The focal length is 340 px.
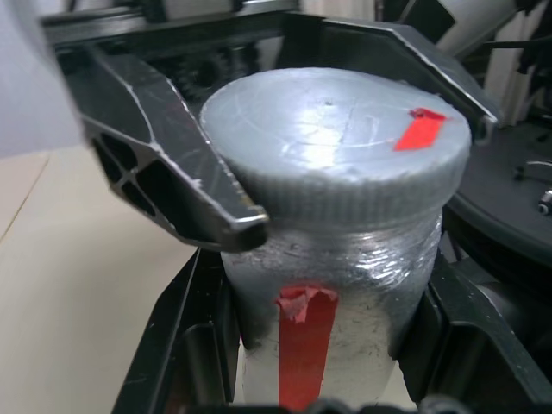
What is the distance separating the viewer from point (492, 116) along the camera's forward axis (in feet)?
0.195

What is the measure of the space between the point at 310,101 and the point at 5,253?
0.436 meters

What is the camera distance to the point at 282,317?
60 mm

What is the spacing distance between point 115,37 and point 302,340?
0.250 feet

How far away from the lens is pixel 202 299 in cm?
6.3

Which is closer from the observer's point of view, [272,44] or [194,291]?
[194,291]

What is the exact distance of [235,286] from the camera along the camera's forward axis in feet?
0.219

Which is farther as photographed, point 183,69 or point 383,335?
point 183,69

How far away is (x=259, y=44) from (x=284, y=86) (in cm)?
3.4

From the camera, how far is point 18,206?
0.448 metres

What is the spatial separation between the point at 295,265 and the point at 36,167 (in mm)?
635

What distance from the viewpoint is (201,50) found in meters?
0.088

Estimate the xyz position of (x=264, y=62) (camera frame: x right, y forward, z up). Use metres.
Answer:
(-0.003, 0.096, 0.041)

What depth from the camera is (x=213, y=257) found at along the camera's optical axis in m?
0.072

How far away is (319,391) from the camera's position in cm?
7.3

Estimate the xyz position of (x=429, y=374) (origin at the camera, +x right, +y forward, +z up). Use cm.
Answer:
(3.0, 6.5, -3.2)

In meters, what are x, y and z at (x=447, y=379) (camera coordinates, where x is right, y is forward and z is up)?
(0.032, 0.063, -0.032)

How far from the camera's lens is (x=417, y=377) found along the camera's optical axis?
6.8 centimetres

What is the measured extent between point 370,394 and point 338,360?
2.0 cm
